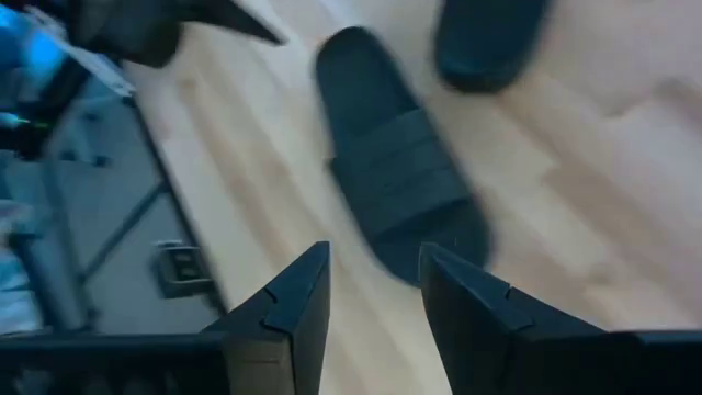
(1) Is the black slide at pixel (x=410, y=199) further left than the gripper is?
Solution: Nope.
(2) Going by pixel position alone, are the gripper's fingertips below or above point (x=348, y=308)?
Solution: Above.
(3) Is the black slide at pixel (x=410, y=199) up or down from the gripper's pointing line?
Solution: Down.
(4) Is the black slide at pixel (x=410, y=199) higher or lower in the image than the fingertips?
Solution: Higher.
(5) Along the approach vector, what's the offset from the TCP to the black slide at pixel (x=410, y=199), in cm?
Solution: Around 14 centimeters.
